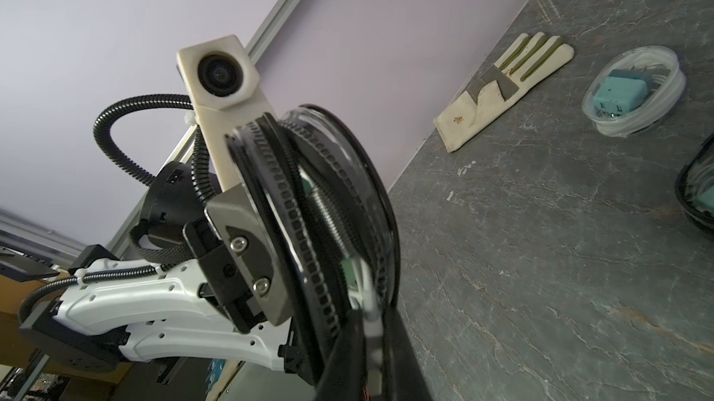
Input: How much should the claw move across and up or down to aim at the green charger block at pixel (622, 93)? In millimetres, please. Reply in plain English.
Output: It needs 296 mm to the right and 3 mm up.
Input: What's the approach-axis offset to the green charger block at pixel (622, 93) from the fingertips? In millimetres, please. Reply in plain English.
Output: The green charger block at pixel (622, 93) is 280 mm ahead.
